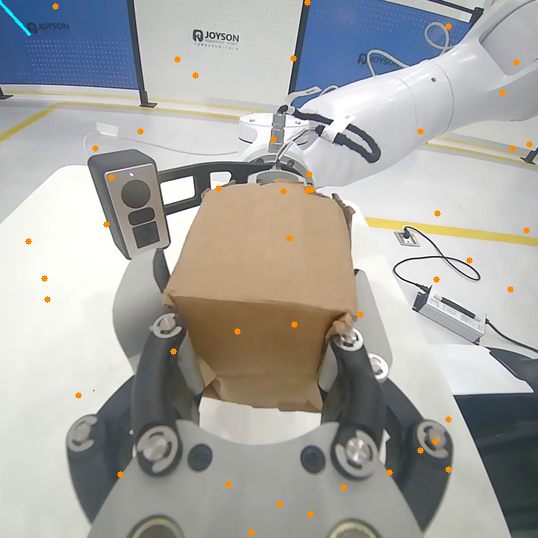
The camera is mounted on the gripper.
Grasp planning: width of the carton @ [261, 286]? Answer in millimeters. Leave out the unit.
68
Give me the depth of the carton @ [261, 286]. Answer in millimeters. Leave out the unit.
94
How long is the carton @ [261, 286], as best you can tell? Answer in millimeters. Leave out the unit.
114
